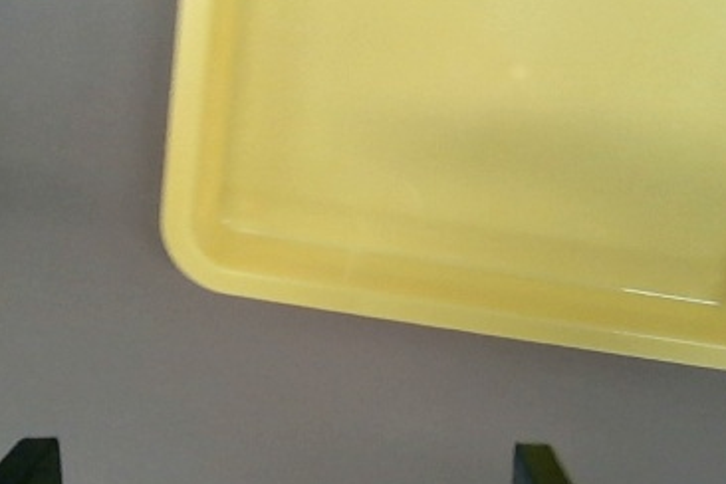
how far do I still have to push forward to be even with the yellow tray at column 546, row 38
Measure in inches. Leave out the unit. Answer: 9.0
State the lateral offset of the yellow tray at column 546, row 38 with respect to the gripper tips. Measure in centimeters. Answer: 11.2 right
